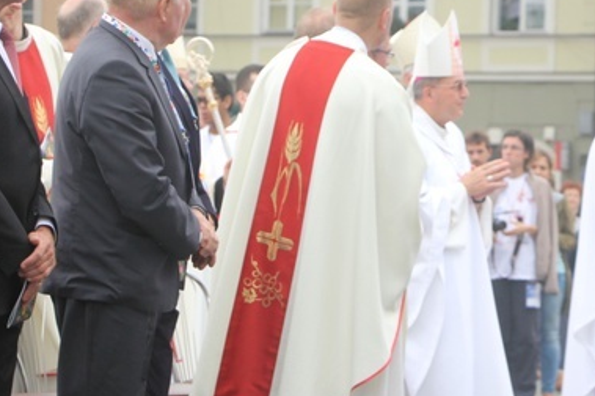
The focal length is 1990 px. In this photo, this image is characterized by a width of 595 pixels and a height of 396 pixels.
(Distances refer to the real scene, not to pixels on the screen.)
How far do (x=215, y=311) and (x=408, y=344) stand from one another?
190cm

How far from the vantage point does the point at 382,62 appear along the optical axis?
800 centimetres

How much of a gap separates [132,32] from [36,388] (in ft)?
6.60

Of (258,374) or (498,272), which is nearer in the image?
(258,374)

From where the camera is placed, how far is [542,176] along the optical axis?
54.1 ft

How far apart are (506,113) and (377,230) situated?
32.1 meters

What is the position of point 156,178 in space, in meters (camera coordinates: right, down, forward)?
(-0.44, -0.06, 6.20)

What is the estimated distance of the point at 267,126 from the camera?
24.6 ft

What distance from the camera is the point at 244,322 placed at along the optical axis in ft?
24.1

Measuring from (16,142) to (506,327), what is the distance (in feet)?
30.9

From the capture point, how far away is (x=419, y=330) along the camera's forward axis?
9.19m

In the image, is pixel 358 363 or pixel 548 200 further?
pixel 548 200

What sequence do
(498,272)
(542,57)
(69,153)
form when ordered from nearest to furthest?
1. (69,153)
2. (498,272)
3. (542,57)

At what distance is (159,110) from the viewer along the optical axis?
21.2 feet

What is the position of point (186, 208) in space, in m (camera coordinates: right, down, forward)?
(-0.35, 0.03, 6.32)

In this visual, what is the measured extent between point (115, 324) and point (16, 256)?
1.40ft

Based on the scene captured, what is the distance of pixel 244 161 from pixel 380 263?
666mm

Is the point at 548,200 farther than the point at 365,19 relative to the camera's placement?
Yes

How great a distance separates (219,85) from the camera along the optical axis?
473 inches

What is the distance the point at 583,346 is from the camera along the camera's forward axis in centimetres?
1043

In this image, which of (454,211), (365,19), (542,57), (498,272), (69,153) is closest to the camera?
(69,153)

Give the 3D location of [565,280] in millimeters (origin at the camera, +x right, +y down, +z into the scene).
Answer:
(2331, 716, 17308)

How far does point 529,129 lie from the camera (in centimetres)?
3905
